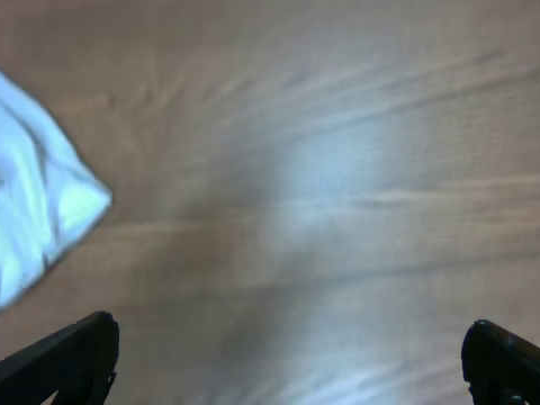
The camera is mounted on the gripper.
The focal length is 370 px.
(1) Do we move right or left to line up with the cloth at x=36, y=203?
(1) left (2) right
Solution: 1
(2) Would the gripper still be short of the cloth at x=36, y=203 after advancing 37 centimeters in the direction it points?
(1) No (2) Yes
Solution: 1
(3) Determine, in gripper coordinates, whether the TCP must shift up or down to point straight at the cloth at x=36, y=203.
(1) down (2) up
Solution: 1
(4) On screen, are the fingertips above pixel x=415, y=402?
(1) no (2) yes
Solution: 2
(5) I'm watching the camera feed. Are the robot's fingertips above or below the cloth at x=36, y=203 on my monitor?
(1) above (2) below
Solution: 2
